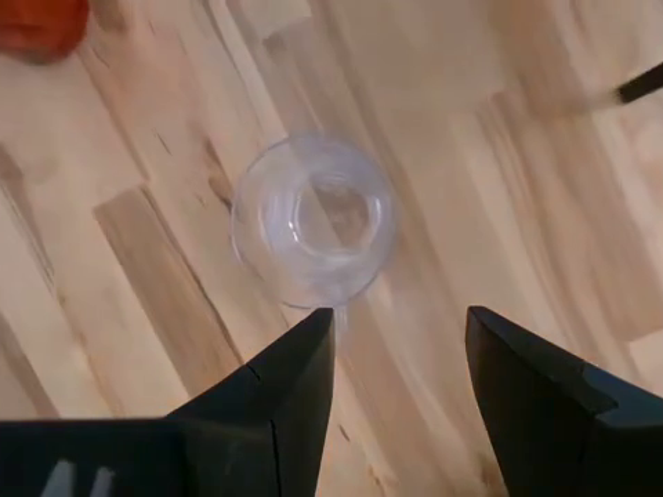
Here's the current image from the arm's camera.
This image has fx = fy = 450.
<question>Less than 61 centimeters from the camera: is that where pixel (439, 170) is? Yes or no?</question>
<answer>yes</answer>
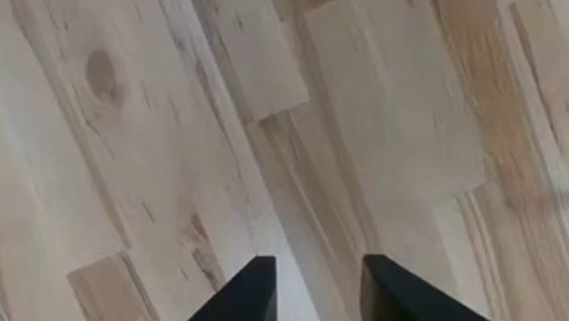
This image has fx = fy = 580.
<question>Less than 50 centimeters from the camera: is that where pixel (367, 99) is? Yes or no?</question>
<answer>yes</answer>
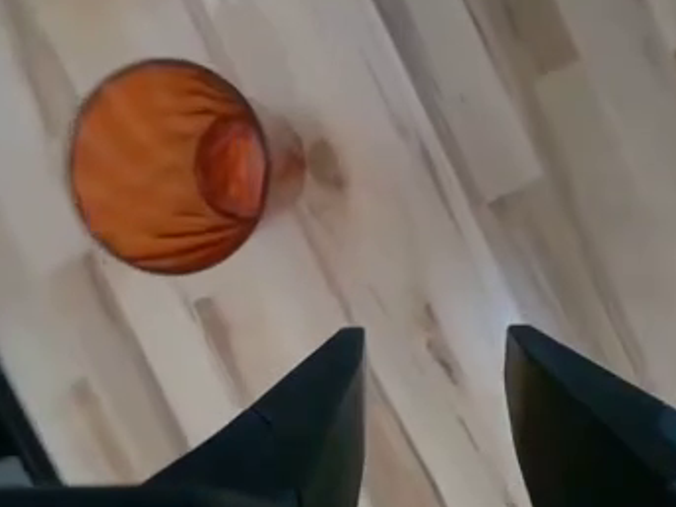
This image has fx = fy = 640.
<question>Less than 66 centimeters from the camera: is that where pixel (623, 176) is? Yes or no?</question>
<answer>yes</answer>
